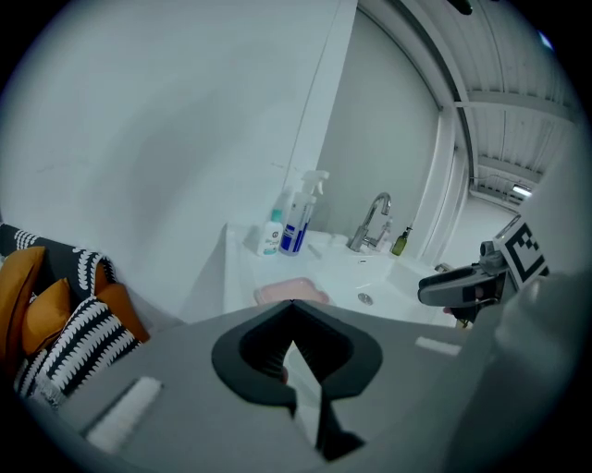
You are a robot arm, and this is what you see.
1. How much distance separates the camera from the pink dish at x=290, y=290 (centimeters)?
24.6
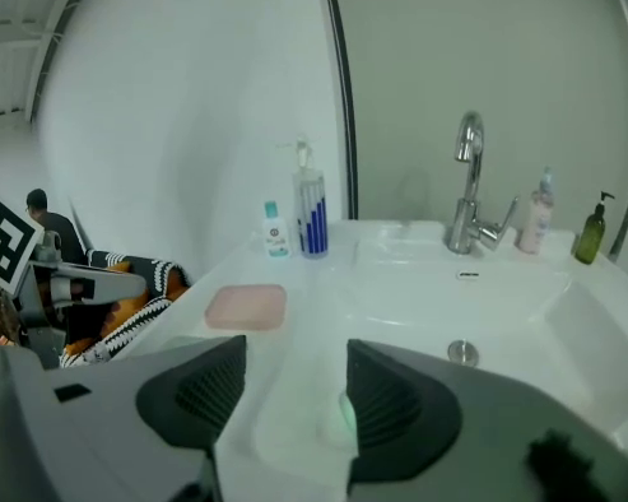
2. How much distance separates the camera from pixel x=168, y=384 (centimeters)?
4.2
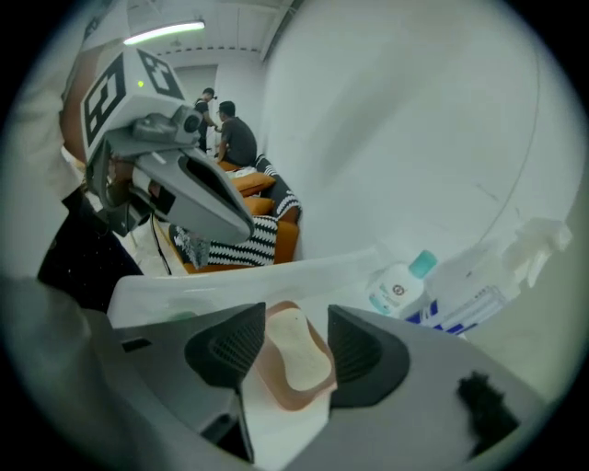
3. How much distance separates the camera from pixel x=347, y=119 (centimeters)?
35.1
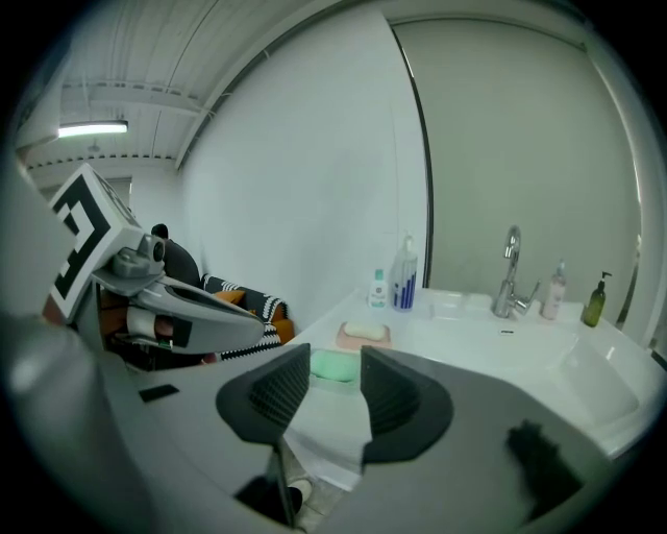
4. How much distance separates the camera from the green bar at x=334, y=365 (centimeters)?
24.7
